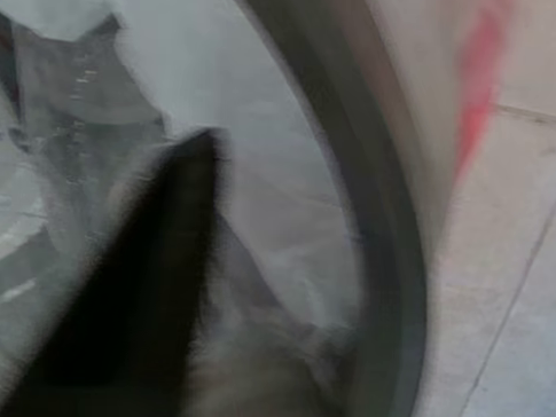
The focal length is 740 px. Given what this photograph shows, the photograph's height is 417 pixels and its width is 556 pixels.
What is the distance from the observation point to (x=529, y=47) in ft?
1.293

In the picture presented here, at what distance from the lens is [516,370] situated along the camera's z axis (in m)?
0.538

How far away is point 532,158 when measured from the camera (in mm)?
435

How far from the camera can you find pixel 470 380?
543mm

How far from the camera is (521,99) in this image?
1.352ft

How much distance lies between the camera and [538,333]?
51.7 cm
